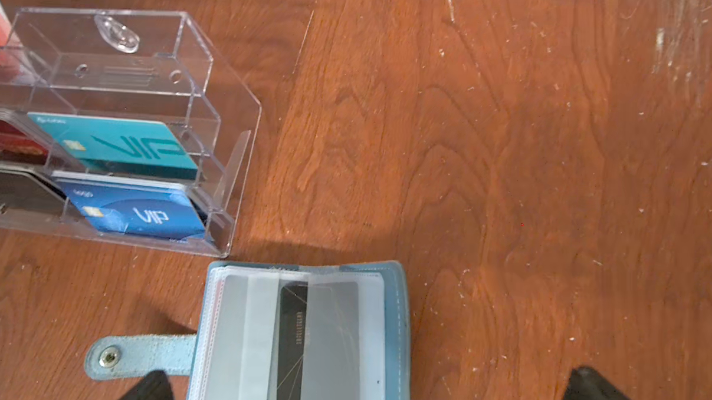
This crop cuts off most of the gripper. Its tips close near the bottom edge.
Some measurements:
The range from the camera to the black VIP card @ (316, 389) is 19.4 centimetres.
Relative to the end effector, the black VIP card @ (316, 389) falls on the left.
